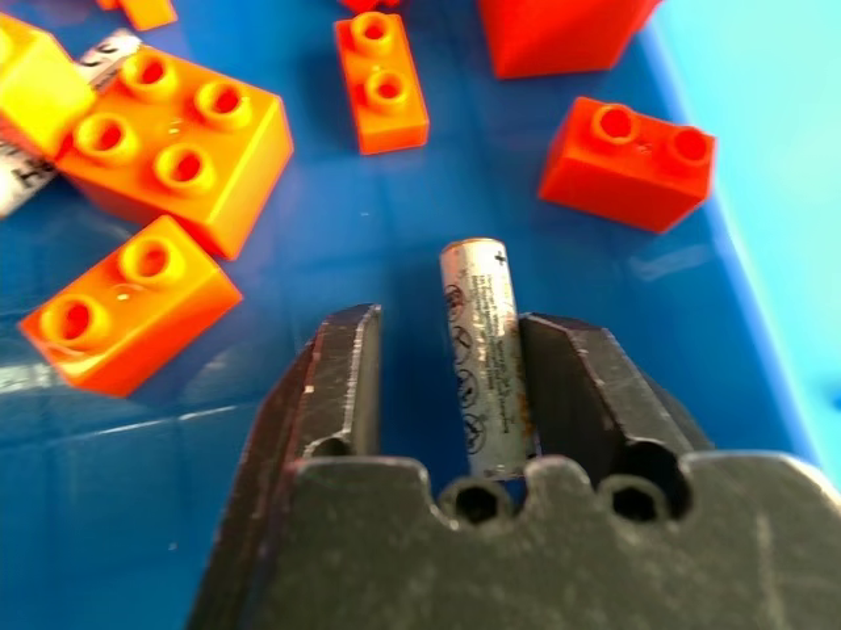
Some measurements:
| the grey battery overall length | 50 millimetres |
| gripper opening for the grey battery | 14 millimetres |
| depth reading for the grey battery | 107 millimetres |
